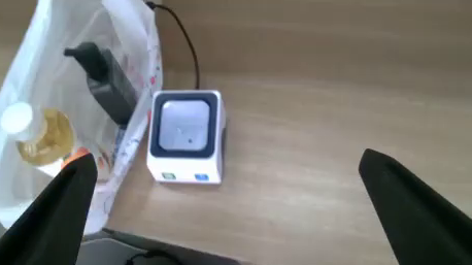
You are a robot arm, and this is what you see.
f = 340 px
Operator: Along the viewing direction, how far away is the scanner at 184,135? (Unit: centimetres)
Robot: 43.6 cm
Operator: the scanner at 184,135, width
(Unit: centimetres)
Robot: 9.7 cm
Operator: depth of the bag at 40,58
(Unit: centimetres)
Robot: 42.5 cm
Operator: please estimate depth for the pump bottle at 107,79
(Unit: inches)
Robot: 17.2 in
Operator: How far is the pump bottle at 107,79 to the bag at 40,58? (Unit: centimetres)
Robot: 8.6 cm
